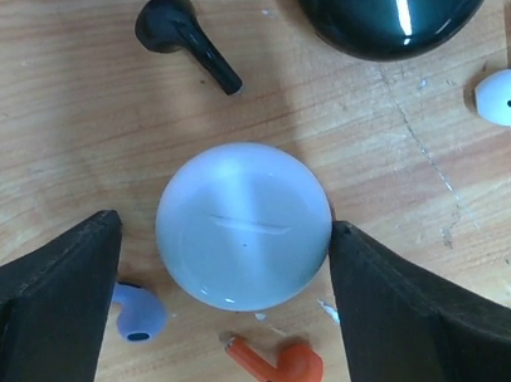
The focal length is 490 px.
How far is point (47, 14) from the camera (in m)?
0.132
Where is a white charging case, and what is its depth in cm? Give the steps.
Position in the image: (244, 218)
Opposite edges: (156, 227), (330, 227)
Span in pixels = 330 - 156 = 174 px
Actual span ≈ 4.7 cm
Distance = focal length × actual span / span in pixels = 490 × 4.7 / 174 = 13.2 cm
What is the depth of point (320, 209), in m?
0.132
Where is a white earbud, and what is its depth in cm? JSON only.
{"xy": [510, 94], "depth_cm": 13.0}
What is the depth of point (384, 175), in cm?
14.8
